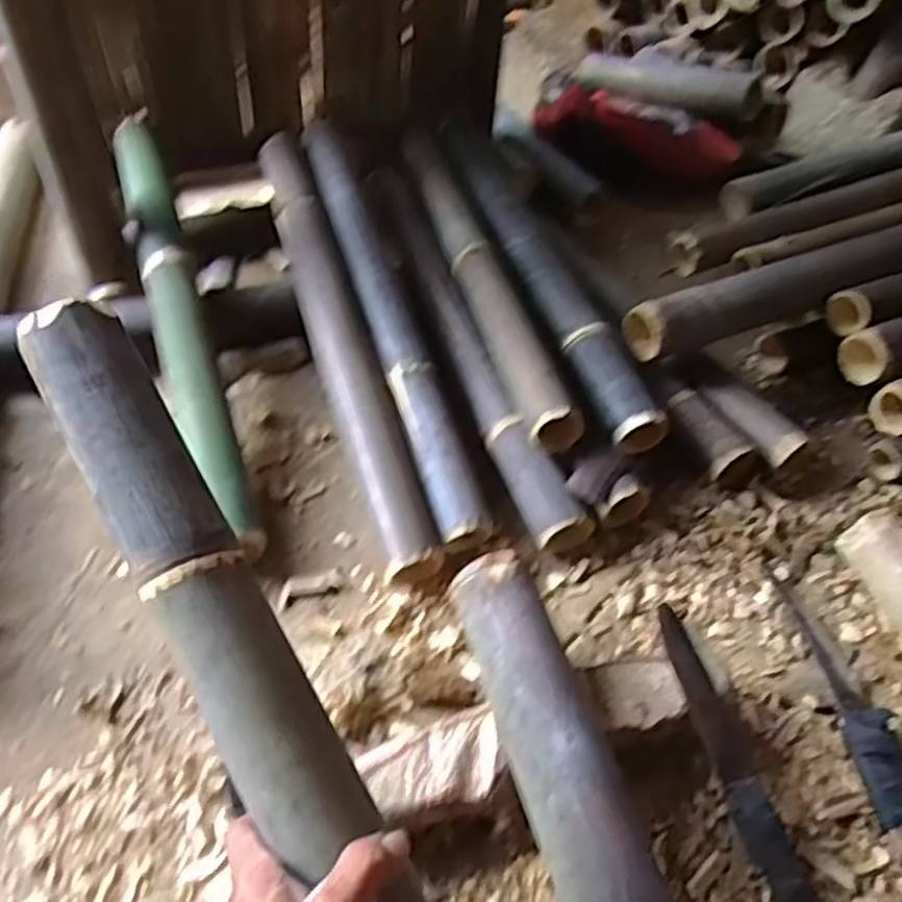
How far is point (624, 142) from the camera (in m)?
1.312
